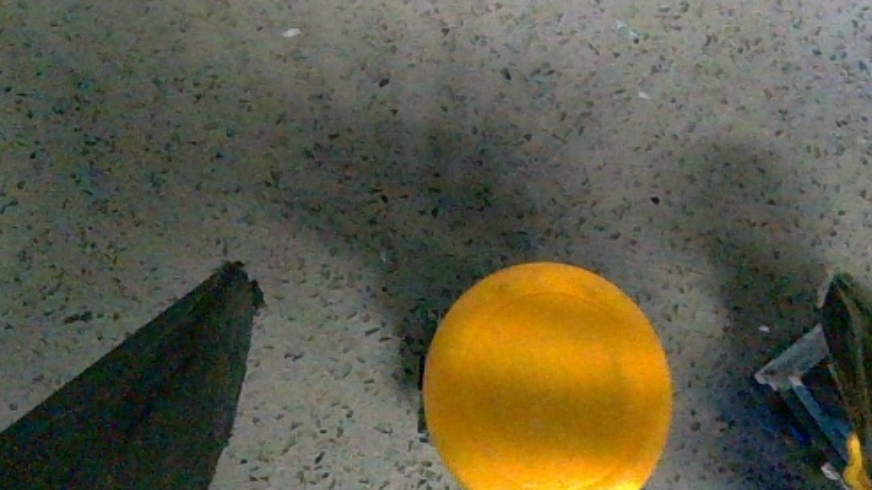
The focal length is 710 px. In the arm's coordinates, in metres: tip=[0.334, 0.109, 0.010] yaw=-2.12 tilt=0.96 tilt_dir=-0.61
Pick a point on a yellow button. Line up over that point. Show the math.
Yellow button: at (545, 397)
Going straight down, the gripper lands at: (519, 304)
Gap right in the image ≈ 0.004 m
Gap up in the image ≈ -0.014 m
Image right, in the arm's axes = (cos(yaw), sin(yaw)) = (cos(-2.12), sin(-2.12)) = (-0.522, -0.853)
Image up, in the arm's axes = (-sin(yaw), cos(yaw)) = (0.853, -0.522)
Move = gap right · image right + gap up · image up = 0.004 · (-0.522, -0.853) + (-0.014) · (0.853, -0.522) = (-0.014, 0.004) m
Goal = tip + move = (0.334, 0.109) + (-0.014, 0.004) = (0.320, 0.113) m
Length of the move = √((-0.014)² + 0.004²) = 0.015 m
Lined up before moving (within 0.02 m)? 0.015 < 0.02, so yes
